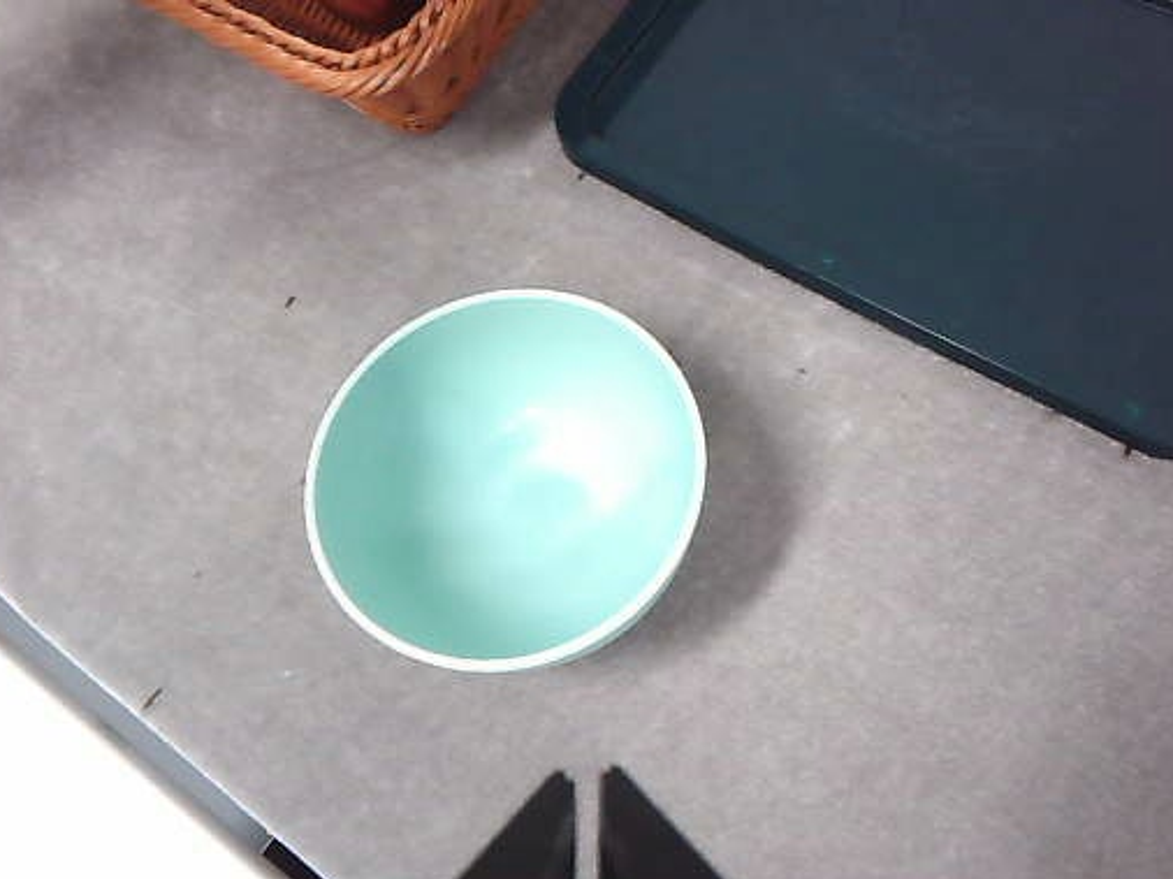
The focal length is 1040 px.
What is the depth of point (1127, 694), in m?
0.304
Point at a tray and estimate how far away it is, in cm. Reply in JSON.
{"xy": [960, 186], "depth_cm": 36.3}
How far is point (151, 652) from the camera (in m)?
0.371
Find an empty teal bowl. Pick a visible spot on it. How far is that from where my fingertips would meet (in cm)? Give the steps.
Where the fingertips would meet: pixel (590, 804), depth ~ 12.3 cm
Empty teal bowl: pixel (506, 476), depth ~ 36.1 cm
Forward = object depth - fingertip depth = 36.1 - 12.3 = 23.8 cm
Right of the fingertips ~ -2.7 cm
Down from the fingertips ~ -5.6 cm
Total distance = sqrt(forward**2 + right**2 + down**2) = sqrt(23.8**2 + (-2.7)**2 + (-5.6)**2) = 24.6 cm
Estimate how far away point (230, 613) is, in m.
0.370
